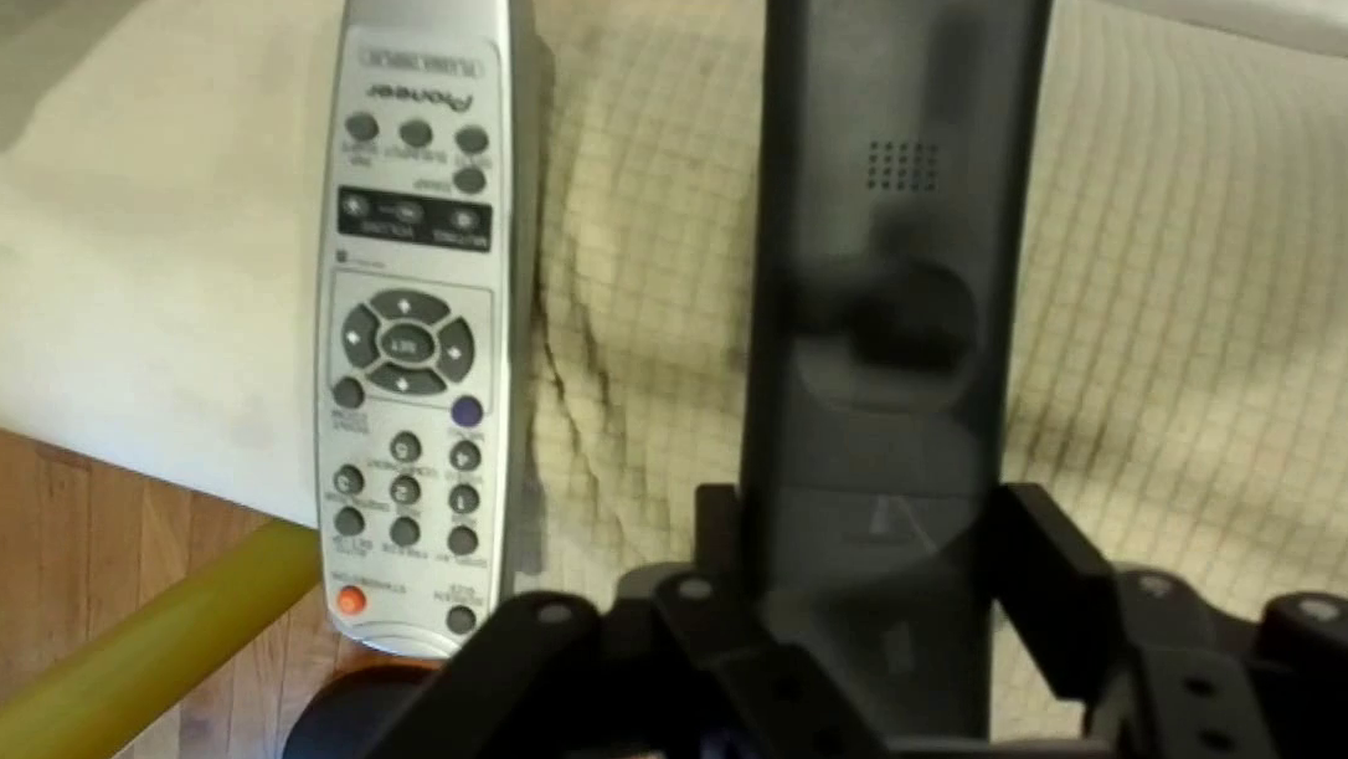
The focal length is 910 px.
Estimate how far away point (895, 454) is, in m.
0.167
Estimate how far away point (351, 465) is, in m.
0.216
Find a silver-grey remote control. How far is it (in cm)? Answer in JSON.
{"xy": [415, 344], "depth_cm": 20.3}
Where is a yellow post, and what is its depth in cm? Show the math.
Pixel: (106, 703)
Opposite edges: (63, 660), (130, 742)
Span in pixels = √((130 − 63)² + (742 − 660)²) = 106 px
True span ≈ 6.2 cm
Depth = focal length × true span ÷ span in pixels = 910 × 6.2 ÷ 106 = 53.2 cm
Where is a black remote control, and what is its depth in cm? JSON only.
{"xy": [889, 406], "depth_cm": 16.6}
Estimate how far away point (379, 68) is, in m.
0.191
